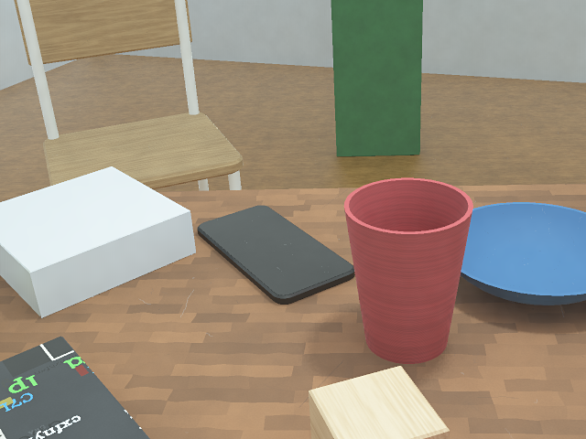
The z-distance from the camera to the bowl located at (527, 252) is 0.586 m.
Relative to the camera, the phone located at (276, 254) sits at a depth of 0.600 m.
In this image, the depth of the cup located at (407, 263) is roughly 0.432 m.
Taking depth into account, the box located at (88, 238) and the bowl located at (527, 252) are 0.350 m apart.
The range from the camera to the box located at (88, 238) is 0.574 m.
